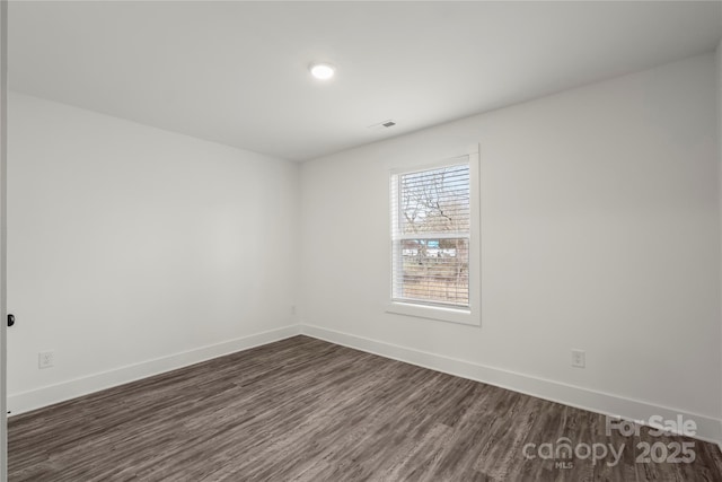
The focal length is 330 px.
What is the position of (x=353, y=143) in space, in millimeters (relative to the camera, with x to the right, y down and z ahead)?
(-92, -1213, 4121)

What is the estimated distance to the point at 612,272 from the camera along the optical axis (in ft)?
8.25

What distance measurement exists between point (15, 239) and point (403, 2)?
3358mm

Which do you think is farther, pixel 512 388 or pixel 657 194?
pixel 512 388

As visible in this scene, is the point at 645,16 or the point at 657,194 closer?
the point at 645,16

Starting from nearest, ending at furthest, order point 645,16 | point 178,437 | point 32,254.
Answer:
point 645,16 → point 178,437 → point 32,254

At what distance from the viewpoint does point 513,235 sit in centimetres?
299

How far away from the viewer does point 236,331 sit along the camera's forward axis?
416 centimetres

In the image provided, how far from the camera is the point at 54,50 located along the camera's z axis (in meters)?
2.12

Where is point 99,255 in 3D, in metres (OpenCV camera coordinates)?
(-2.43, 0.14, 3.07)

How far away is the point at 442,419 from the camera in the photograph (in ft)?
8.19

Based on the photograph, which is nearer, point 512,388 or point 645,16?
point 645,16

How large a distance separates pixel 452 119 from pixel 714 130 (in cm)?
188

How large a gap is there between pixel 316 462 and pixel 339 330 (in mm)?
2425

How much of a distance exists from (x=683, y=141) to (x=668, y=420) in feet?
6.34

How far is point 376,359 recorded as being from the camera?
3.82m

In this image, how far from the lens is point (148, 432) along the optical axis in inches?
91.7

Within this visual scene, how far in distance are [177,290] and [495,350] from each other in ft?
11.0

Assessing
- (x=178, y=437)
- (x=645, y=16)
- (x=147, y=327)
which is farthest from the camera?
(x=147, y=327)

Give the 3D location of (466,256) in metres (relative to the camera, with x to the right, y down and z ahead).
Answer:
(1.07, 0.16, 3.36)

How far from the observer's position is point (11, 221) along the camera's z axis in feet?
8.63

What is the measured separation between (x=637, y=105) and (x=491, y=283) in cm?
176

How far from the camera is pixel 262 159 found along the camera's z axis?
14.8 ft
